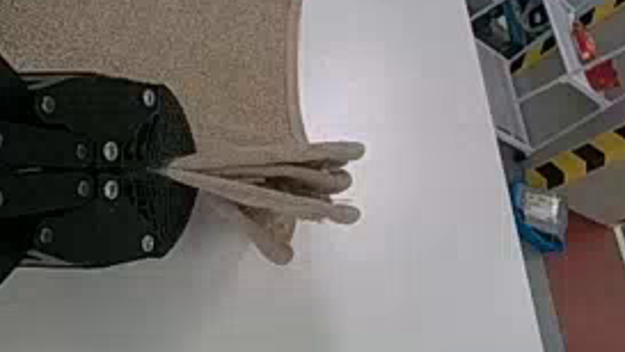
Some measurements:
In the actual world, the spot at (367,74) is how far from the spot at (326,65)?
They're about 4.1cm apart.
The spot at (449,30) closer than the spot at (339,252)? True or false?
false
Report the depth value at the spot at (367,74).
38.8cm, roughly.
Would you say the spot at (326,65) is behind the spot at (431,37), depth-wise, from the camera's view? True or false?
false
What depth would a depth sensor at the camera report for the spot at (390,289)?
The spot at (390,289) sits about 30.5cm away.
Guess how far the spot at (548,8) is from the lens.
It's roughly 188.9cm from the lens.
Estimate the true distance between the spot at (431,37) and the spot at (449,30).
Somewhere around 4.4cm.
